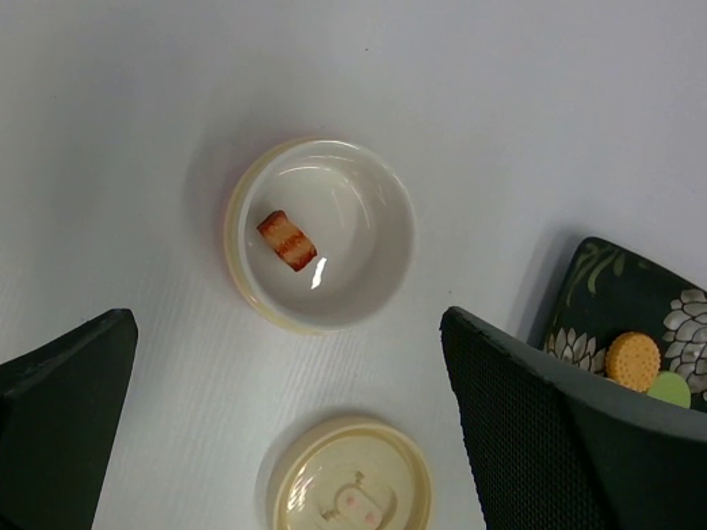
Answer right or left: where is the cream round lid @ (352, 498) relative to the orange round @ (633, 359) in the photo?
left
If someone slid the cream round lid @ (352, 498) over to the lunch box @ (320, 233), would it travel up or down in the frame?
up
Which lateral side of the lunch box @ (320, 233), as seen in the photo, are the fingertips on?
left
